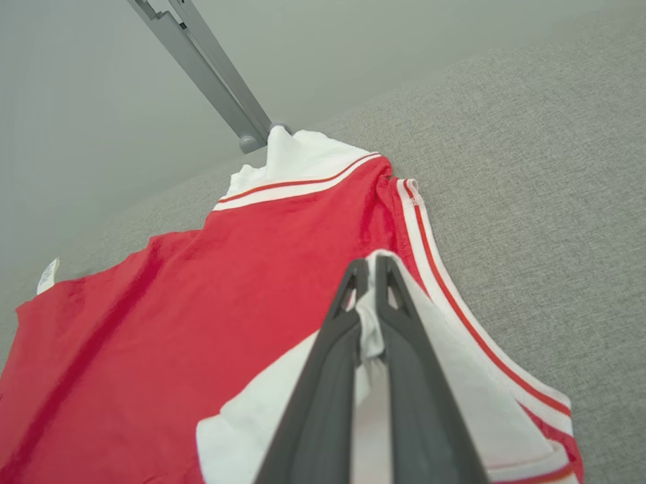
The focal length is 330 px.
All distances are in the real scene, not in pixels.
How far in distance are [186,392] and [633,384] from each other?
9.67 inches

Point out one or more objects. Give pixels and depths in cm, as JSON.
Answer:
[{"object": "metal post", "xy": [211, 74], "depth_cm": 59.2}]

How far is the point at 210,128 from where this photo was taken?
670 mm

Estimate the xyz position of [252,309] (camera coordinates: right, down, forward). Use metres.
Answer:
(-0.049, 0.047, 0.236)

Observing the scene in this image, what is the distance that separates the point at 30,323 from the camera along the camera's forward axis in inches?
13.39

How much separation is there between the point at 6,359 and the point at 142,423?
221 millimetres

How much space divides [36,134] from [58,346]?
0.56m

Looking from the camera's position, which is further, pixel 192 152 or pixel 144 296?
pixel 192 152

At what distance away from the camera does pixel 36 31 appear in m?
0.53

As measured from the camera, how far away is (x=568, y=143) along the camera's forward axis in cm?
21.1

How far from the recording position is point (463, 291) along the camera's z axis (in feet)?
0.61

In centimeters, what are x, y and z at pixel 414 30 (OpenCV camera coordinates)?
(15.5, -35.9, 54.1)

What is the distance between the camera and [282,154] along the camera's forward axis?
314 millimetres

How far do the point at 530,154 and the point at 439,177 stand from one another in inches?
2.53

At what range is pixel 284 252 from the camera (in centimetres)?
25.0

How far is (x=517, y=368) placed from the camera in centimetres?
15.4

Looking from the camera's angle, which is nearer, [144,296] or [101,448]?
[101,448]

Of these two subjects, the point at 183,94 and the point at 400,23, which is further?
the point at 183,94
